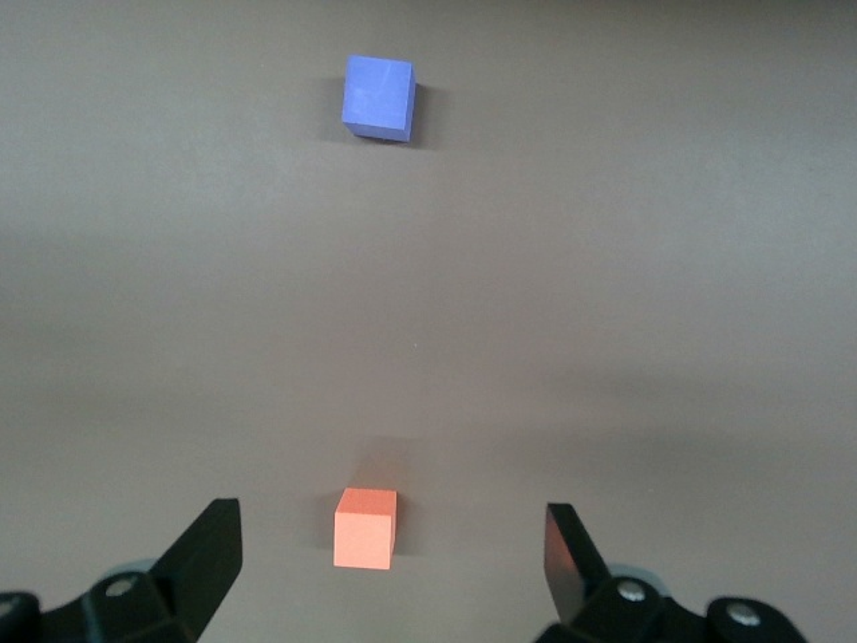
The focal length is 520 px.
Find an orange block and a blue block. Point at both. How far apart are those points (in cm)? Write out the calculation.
Orange block: pixel (364, 521), depth ≈ 54.8 cm
Blue block: pixel (379, 83), depth ≈ 47.5 cm
Offset in the image plane ≈ 43.2 cm
Depth offset = 54.8 − 47.5 = 7.3 cm
Straight-line distance = √(offset in the image plane² + depth offset²) = √(43.2² + 7.3²) = 43.8 cm
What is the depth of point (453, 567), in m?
0.616
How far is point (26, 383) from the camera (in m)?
0.591
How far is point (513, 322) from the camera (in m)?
0.568
